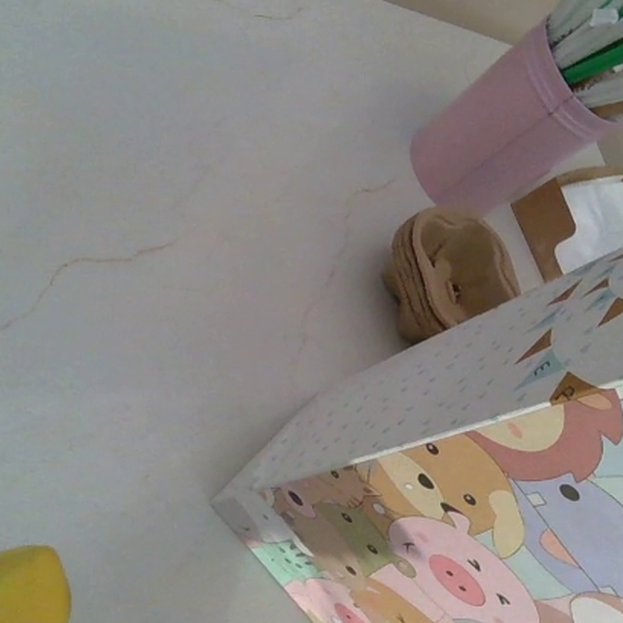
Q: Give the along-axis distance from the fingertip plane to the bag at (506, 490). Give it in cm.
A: 8.0
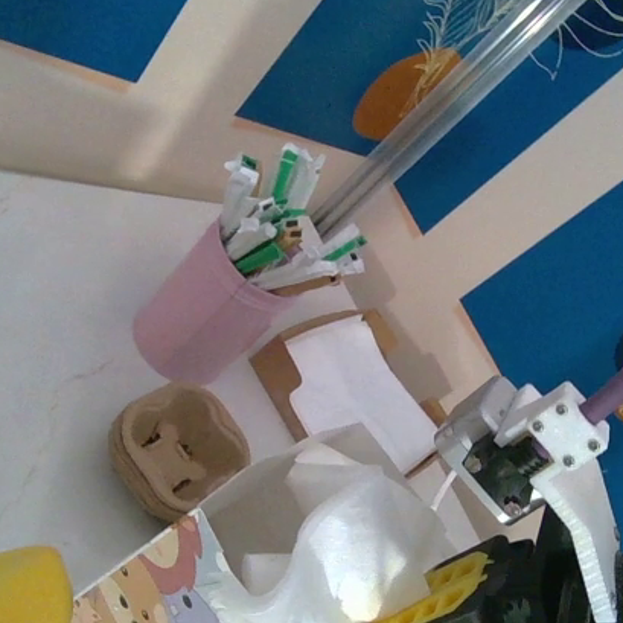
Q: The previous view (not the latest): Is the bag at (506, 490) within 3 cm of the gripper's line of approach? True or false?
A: false
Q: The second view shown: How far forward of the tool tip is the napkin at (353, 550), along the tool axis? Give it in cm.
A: 10.9
